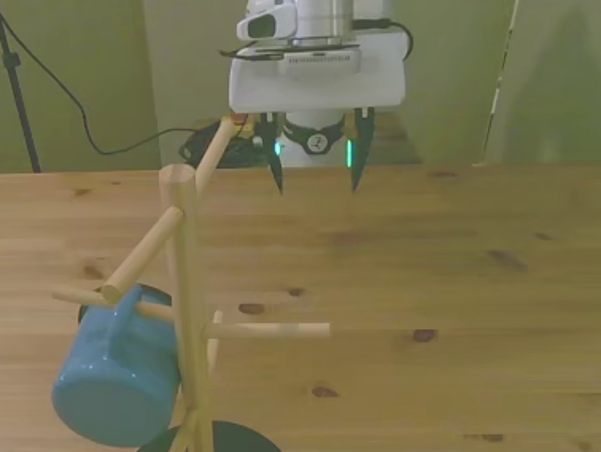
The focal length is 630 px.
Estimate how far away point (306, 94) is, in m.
0.698
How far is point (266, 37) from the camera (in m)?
0.671
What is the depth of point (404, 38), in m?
0.688
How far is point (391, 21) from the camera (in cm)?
68.3
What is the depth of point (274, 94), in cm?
70.1
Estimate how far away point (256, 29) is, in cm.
67.0
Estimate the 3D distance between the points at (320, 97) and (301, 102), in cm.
2.2
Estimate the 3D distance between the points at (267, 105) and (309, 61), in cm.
6.6
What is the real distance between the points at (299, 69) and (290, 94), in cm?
2.9
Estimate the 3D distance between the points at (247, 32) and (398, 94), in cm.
18.0
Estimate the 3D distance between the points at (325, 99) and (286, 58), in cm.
6.2
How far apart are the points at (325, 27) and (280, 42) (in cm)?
5.0
